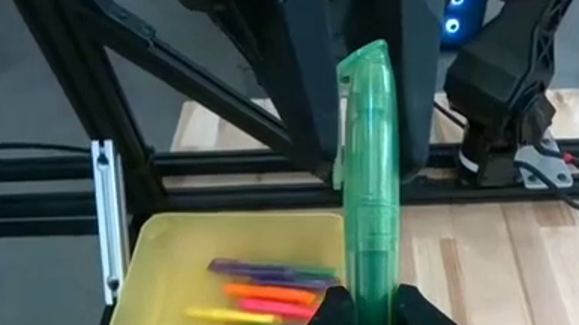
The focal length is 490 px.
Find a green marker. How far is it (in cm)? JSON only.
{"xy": [368, 234], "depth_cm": 10.1}
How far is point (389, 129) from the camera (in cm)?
10.2
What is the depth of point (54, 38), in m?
0.360
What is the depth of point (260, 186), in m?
0.523
